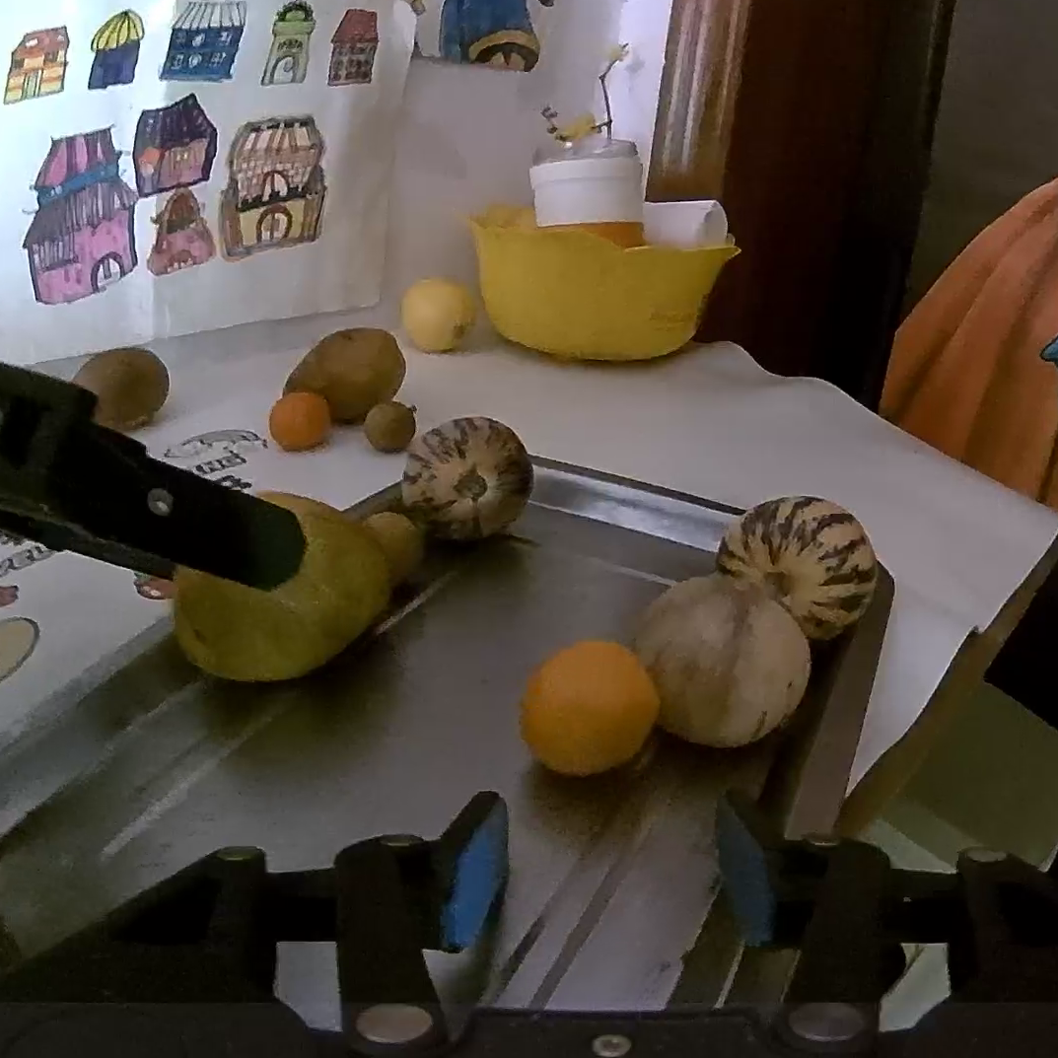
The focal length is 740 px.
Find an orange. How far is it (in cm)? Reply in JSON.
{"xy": [590, 708], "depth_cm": 17.2}
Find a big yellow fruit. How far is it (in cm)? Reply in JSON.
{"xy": [234, 632], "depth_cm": 18.4}
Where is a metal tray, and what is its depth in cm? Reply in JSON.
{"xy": [151, 765], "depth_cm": 17.6}
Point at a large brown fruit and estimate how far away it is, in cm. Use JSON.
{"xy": [359, 365], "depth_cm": 36.1}
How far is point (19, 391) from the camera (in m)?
0.085
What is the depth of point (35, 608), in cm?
22.3
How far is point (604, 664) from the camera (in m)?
0.177
